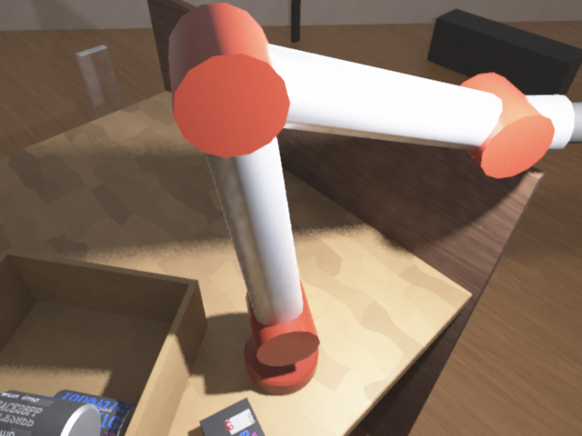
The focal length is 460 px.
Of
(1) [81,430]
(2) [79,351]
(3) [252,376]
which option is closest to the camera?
(1) [81,430]

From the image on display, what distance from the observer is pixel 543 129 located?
1.571 ft

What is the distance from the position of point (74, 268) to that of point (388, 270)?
51.3 cm

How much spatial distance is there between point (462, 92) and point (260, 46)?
0.768 ft

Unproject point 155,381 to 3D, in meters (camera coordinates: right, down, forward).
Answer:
(-0.160, 0.193, 0.538)

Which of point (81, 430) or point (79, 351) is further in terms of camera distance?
point (79, 351)

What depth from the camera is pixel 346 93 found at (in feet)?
1.224

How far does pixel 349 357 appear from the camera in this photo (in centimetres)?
69.3

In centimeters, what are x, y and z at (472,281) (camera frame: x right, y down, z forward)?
(30.4, 10.6, 76.3)

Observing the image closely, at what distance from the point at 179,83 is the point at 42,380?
56.1 centimetres

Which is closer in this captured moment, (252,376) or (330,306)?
(252,376)

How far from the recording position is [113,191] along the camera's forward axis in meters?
0.954

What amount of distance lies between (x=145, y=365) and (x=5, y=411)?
0.684 ft

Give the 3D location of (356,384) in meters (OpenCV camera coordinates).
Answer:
(0.096, 0.242, 0.663)

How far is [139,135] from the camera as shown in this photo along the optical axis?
109.7 cm

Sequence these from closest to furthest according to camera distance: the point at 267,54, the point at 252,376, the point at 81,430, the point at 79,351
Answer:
the point at 267,54
the point at 81,430
the point at 252,376
the point at 79,351

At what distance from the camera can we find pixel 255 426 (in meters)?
0.590

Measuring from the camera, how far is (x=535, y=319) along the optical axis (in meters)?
1.706

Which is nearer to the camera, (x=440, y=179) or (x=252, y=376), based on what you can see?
(x=252, y=376)

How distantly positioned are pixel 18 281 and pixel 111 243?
0.176m

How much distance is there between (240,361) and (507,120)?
19.17 inches

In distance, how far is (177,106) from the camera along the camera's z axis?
1.019 feet

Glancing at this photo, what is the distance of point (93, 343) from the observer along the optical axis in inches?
27.60
